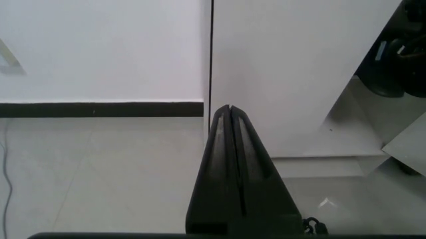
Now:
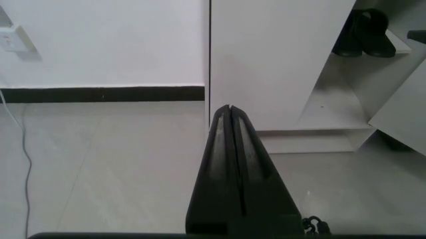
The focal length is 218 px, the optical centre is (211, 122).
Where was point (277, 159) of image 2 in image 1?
hidden
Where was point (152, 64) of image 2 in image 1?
[147, 79]
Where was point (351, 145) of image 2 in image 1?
[362, 170]
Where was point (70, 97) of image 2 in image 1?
[58, 112]
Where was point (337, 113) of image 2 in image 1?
[348, 138]
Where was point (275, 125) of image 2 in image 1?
[282, 153]
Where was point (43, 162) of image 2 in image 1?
[25, 186]
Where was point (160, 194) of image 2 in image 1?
[153, 226]
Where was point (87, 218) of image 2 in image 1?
out of view
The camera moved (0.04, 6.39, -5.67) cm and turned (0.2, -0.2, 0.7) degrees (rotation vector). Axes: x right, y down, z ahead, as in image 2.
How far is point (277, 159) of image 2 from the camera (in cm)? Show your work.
Same point in image 1: hidden, so can't triangulate
Estimated depth ~ 66.9 cm
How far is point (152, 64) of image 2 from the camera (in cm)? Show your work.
Same point in image 1: (147, 79)
Lens distortion: small
Without the rotation = (147, 79) rotated by (-0.2, 0.2, -0.7) degrees = (147, 81)
Shift in y = 81 - 64 = 17 px
Pixels from centre = 81 - 122 = -41 px
Depth = (focal length * move down - pixels from centre * move ahead) / shift = (218 * 6.39 - (-41) * (-5.67)) / 17 = (1393.02 - 232.47) / 17 = 1160.55 / 17 = 68.3 cm
